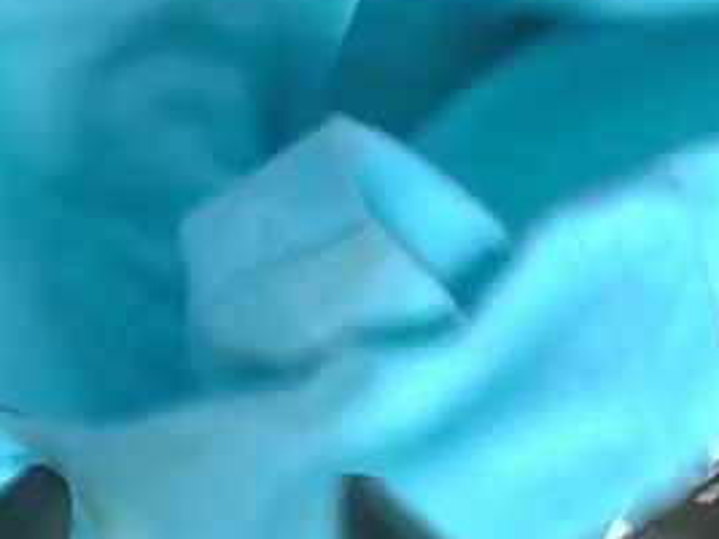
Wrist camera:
**Question:** I'd like the distance from the camera to pixel x=262, y=154. Give it in centimetres. No need to be exact.
**Answer:** 21 cm

**Question:** Can you tell how far pixel x=170, y=521 is from the camera in centimetres? No need to be exact.
**Answer:** 17 cm

**Question:** So how far away from us is pixel x=20, y=386 in this picture in centimetres? No need to be exact.
**Answer:** 18 cm

